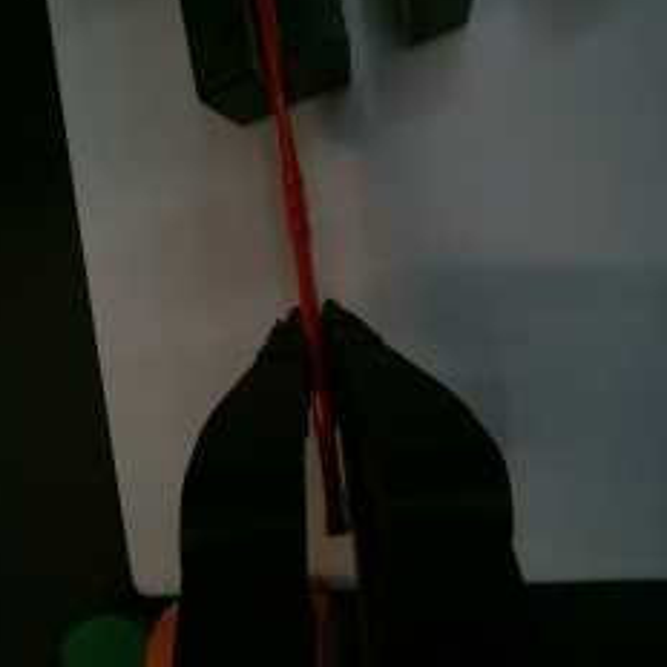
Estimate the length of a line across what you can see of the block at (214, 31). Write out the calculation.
Actual span ≈ 2.2 cm
Endpoints: (187, 35), (255, 25)
Span in pixels = sqrt((255 - 187)^2 + (35 - 25)^2) = 69 px
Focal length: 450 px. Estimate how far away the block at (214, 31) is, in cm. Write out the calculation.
Distance = focal length * actual span / span in pixels = 450 * 2.2 / 69 = 14.3 cm
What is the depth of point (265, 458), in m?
0.078
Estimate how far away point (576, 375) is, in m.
0.157
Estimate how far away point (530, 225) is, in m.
0.157
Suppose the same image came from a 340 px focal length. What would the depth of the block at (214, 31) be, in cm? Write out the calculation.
Distance = focal length * actual span / span in pixels = 340 * 2.2 / 69 = 10.8 cm
